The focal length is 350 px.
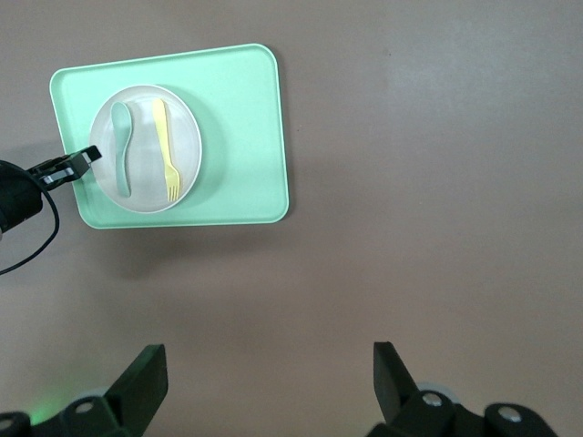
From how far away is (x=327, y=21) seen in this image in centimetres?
48.1

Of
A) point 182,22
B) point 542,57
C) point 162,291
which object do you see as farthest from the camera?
point 162,291

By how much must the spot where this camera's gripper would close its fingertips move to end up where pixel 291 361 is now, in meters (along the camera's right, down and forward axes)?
(0.006, 0.198, 0.475)

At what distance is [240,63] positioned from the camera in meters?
0.515

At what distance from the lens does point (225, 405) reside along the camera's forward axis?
2.272ft

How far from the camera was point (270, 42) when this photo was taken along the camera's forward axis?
50.2 centimetres

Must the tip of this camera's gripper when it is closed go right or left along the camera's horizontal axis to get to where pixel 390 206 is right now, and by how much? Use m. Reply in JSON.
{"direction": "right", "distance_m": 0.157}

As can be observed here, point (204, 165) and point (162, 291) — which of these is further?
point (162, 291)

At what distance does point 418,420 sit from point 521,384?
62.5cm

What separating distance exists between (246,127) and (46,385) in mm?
725

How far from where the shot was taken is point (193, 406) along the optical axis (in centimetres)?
70.8

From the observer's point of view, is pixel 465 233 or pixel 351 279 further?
pixel 351 279

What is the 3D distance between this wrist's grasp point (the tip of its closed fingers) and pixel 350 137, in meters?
0.409

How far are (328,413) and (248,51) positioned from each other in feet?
2.093

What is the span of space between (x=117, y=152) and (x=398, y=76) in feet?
1.475

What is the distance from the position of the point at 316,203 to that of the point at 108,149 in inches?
13.96

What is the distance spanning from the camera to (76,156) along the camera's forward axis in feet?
1.686

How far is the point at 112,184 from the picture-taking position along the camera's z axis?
0.592m

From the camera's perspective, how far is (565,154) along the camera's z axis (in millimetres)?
474

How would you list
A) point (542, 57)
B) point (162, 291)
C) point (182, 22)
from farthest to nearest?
point (162, 291) → point (182, 22) → point (542, 57)

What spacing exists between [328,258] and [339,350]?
0.174m

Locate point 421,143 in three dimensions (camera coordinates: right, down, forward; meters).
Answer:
(0.182, -0.110, 0.503)

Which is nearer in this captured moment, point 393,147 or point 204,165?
point 393,147

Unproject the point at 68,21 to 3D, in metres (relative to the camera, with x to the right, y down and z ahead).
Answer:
(-0.350, -0.309, 0.543)

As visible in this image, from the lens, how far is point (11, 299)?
71.8cm

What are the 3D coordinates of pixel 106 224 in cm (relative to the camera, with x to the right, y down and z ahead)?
(-33.7, 0.8, 62.8)

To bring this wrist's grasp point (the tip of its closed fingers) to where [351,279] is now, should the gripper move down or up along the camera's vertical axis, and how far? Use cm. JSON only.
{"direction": "down", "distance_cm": 3.8}
